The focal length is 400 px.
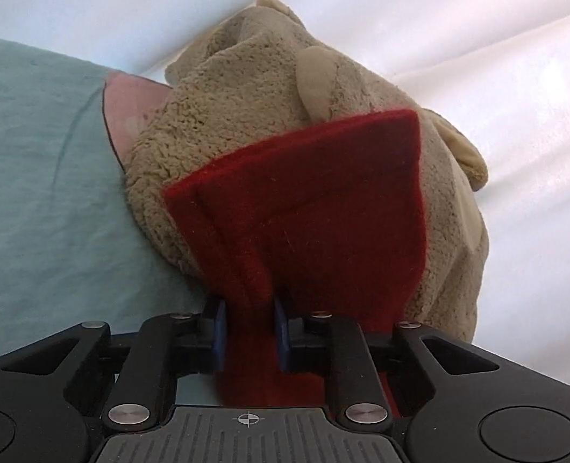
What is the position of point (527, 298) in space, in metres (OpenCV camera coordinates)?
(0.274, 0.079, 0.393)

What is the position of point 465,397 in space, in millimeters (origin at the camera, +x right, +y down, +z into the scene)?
(34, 31, 66)

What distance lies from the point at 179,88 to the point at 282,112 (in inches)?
2.11

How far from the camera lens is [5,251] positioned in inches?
4.73

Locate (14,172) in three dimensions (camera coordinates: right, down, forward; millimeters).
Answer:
(-108, -22, 135)

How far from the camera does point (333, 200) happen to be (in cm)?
15.7

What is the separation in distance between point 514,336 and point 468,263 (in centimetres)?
21.1

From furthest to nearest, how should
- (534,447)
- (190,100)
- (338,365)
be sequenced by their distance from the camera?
(190,100), (338,365), (534,447)

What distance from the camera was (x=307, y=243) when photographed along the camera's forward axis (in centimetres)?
15.9

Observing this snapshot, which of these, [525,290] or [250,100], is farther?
[525,290]

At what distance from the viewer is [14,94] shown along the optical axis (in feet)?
0.482

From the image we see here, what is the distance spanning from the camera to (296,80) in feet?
0.590

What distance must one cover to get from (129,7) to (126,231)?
18.9 cm

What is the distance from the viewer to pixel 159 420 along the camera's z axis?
6.1cm

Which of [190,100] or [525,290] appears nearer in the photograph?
[190,100]

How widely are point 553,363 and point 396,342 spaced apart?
405 mm

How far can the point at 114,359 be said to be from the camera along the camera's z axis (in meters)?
0.087

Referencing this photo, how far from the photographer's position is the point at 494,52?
0.355 m

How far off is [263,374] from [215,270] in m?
0.045

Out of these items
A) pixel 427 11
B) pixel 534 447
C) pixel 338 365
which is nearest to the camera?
pixel 534 447

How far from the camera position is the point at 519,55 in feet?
1.132

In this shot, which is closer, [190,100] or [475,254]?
[190,100]

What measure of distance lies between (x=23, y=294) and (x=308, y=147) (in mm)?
117
